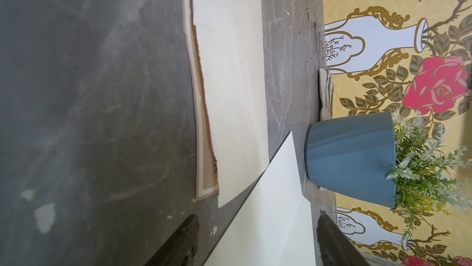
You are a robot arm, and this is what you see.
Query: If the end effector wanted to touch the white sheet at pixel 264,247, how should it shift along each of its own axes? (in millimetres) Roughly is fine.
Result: The white sheet at pixel 264,247 is 9 mm to the right, 110 mm down and 53 mm forward.
